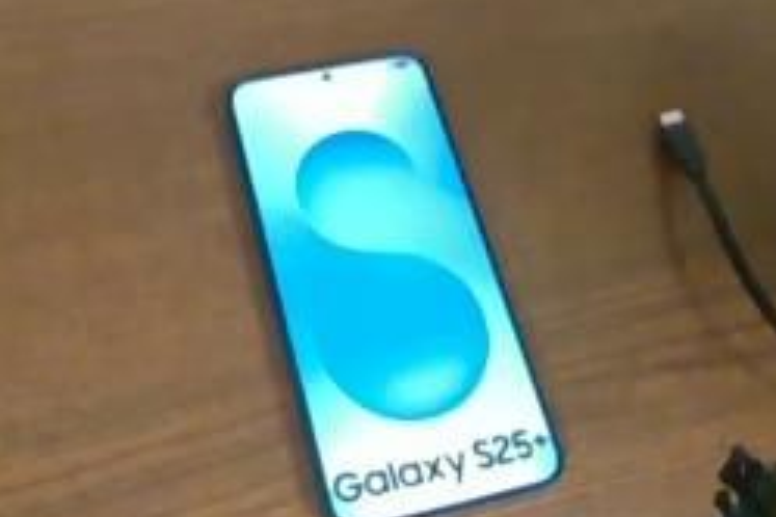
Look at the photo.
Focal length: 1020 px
Tell me how long the phone is, end to end. Tell me briefly. -> around 0.157 meters
Looking at the picture, what's the actual width of the phone? Tell me briefly. -> Looks like 0.074 meters.
From where this photo was taken, how far away is the phone? Tell me briefly. -> 0.317 meters or so.
